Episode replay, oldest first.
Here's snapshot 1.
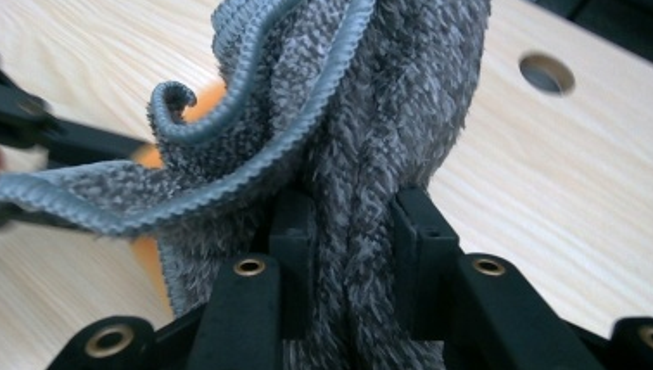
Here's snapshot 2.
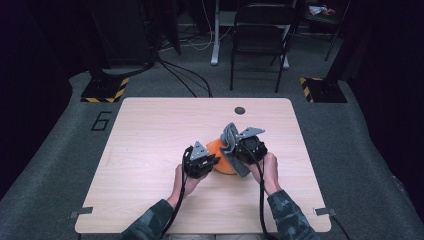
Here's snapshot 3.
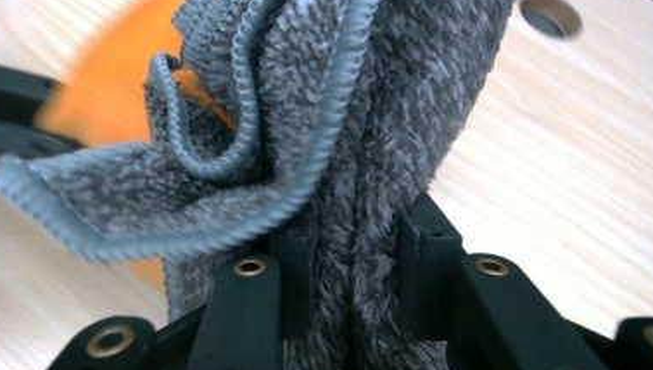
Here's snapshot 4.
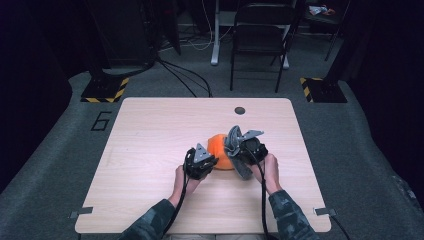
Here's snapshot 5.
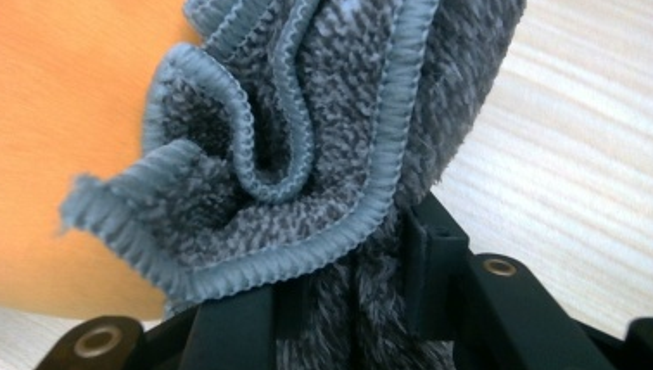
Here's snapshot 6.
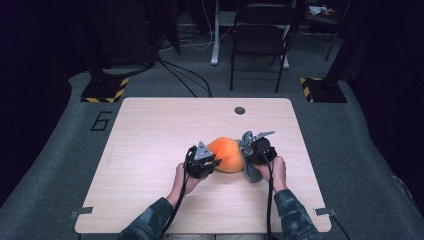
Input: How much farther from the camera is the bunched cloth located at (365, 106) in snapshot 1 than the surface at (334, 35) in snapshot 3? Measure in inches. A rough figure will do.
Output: 1
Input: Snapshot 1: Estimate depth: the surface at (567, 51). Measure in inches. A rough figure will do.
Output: 14
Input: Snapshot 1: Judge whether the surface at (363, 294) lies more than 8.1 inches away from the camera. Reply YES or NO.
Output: NO
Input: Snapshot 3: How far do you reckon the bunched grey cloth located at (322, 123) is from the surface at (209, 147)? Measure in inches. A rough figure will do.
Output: 1
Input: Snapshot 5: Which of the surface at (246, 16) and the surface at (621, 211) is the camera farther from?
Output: surface at (621, 211)
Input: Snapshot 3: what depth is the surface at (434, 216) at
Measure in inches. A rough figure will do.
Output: 3
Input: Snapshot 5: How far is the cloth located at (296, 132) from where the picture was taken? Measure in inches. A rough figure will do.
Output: 3
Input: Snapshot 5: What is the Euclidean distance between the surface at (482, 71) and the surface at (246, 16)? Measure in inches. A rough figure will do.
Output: 2
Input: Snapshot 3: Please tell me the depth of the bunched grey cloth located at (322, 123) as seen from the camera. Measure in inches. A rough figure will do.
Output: 3
